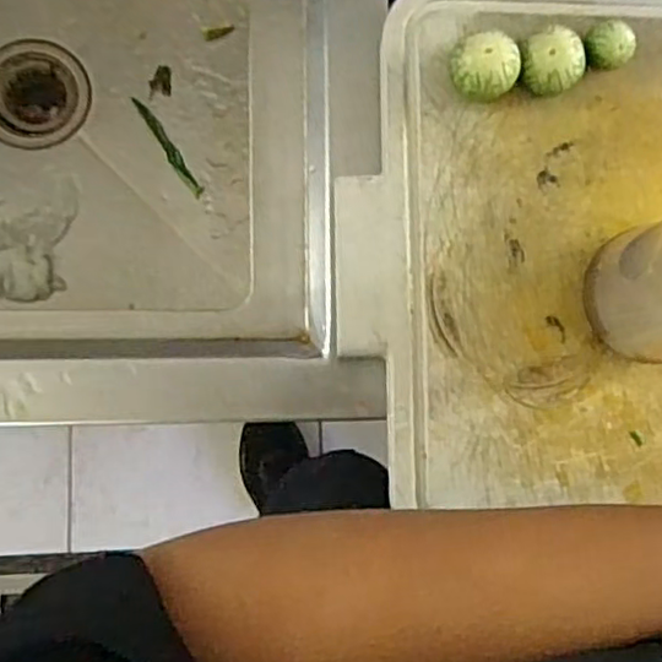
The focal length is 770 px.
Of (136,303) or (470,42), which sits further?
(136,303)

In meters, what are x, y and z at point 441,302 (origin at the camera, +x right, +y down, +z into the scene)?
(0.066, -0.017, 0.448)

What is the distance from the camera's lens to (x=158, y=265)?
2.565ft

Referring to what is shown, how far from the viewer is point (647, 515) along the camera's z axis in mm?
258

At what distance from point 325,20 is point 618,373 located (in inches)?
11.22

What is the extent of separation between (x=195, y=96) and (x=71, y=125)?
0.401 feet

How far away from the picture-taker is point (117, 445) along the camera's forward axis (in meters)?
1.264

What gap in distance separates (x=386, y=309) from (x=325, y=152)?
0.110 meters

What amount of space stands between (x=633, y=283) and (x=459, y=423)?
0.422 feet

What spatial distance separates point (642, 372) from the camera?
44.4cm

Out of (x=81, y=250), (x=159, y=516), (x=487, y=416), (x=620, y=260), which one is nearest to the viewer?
(x=620, y=260)

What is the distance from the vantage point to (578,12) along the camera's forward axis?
450 millimetres

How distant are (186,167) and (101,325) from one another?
337mm

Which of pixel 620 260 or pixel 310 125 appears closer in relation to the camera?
pixel 620 260

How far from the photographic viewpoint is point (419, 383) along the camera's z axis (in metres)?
0.444

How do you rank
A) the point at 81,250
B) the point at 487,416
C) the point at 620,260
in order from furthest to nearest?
1. the point at 81,250
2. the point at 487,416
3. the point at 620,260

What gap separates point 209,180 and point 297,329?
1.140 feet

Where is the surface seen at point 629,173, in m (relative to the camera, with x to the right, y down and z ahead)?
(0.182, -0.096, 0.452)

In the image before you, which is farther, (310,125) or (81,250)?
(81,250)

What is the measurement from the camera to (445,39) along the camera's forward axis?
0.455 metres

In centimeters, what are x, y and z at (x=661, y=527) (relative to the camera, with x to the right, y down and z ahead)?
(11.4, 6.8, 25.5)

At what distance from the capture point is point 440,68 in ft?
1.488

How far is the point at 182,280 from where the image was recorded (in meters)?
0.783
